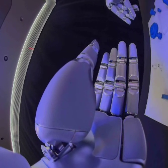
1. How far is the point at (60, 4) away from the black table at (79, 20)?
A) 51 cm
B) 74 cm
B
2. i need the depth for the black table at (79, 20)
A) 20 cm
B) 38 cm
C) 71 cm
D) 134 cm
C
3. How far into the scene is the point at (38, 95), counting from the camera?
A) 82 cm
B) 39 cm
A
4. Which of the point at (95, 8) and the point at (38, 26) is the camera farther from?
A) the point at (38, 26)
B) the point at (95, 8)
A
